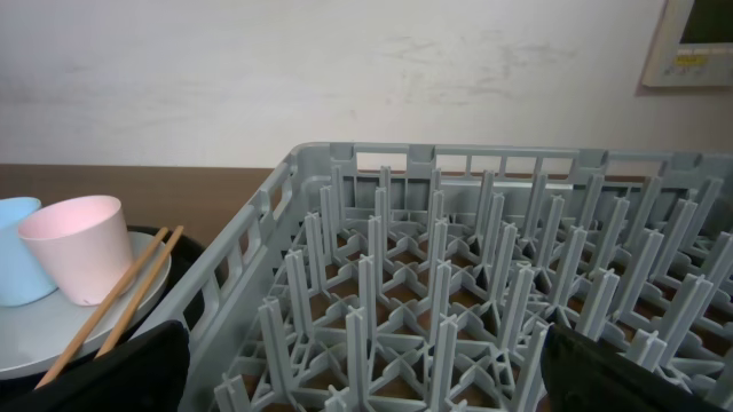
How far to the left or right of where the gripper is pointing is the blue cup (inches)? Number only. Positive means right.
-12.3
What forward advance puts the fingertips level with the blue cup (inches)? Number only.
8.1
